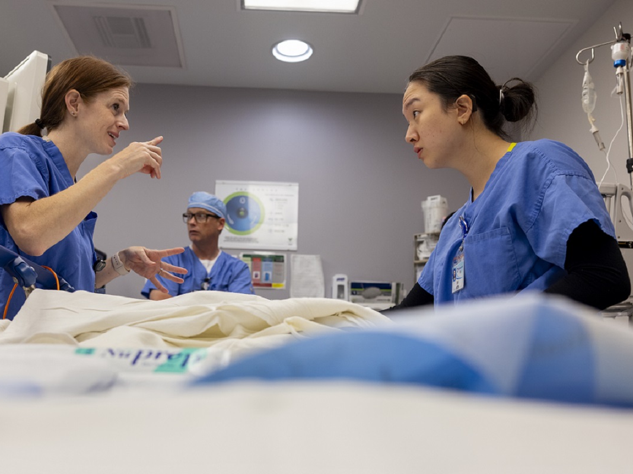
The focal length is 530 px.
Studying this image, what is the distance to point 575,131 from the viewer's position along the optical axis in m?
3.39

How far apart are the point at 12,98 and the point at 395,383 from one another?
6.49ft

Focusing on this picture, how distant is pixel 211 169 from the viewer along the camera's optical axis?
152 inches

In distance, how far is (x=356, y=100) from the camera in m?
4.05

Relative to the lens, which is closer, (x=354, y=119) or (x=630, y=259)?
(x=630, y=259)

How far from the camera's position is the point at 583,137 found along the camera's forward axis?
331 centimetres

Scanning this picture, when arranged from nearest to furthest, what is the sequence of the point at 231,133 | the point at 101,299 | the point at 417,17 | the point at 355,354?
the point at 355,354
the point at 101,299
the point at 417,17
the point at 231,133

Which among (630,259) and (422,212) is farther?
(422,212)

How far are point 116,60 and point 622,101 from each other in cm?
307

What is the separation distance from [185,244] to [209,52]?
132 centimetres

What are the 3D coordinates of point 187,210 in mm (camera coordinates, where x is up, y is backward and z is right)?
(173, -3375, -826)

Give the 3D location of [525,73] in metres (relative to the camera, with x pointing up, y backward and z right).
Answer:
(1.15, -3.75, 1.46)

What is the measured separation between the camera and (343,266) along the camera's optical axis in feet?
12.6

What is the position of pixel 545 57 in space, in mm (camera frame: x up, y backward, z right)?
(1189, -3551, 1516)

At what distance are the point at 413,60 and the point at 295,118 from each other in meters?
0.96

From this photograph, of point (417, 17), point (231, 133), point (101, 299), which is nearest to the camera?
point (101, 299)

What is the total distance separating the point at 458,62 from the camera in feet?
4.88

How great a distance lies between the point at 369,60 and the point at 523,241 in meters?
2.68

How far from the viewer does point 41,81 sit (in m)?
1.71

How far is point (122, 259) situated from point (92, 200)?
1.06 feet

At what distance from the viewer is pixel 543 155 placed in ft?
3.80

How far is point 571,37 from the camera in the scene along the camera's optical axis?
3318 millimetres

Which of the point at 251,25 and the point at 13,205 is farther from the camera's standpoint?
the point at 251,25
